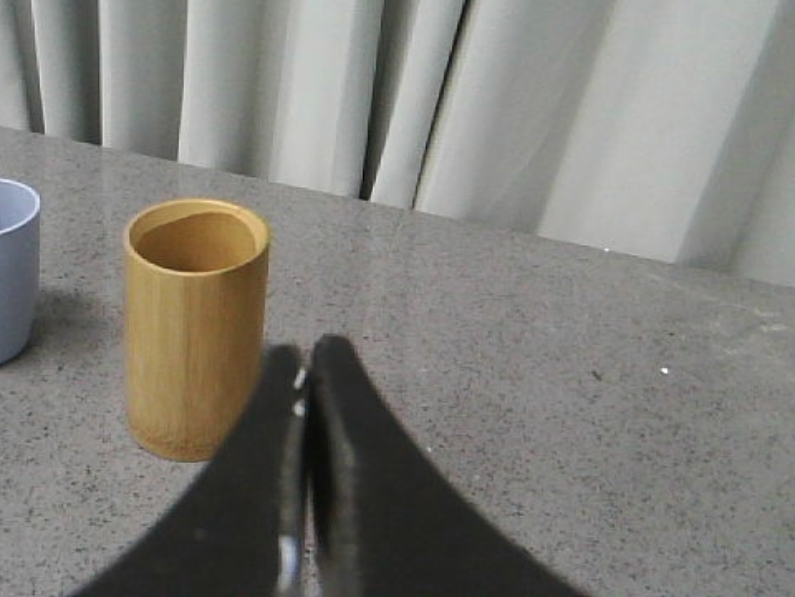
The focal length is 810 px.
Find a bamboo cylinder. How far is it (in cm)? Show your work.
Position in the image: (197, 252)
Edges: (197, 199), (197, 460)
Size in pixels = 460 - 199 = 261 px
Physical size ≈ 14.9 cm
Distance from the camera = focal length · physical size / size in pixels = 810 · 14.9 / 261 = 46.2 cm
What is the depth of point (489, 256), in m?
0.705
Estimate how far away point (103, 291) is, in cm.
61.0
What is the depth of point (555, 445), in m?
0.509
